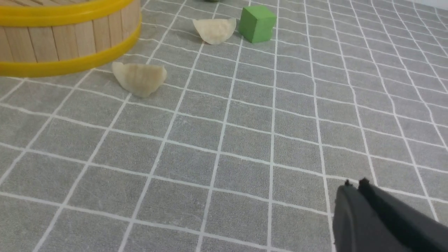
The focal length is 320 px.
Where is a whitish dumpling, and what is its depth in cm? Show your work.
Location: (215, 30)
Endpoints: (214, 19), (215, 44)
Span in pixels = sqrt((215 - 214)^2 + (44 - 19)^2) = 25 px
Physical span: about 3.4 cm
Depth = focal length * physical span / span in pixels = 320 * 3.4 / 25 = 43.5 cm
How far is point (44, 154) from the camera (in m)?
0.25
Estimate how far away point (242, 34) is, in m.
0.46
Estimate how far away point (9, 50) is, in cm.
28.9
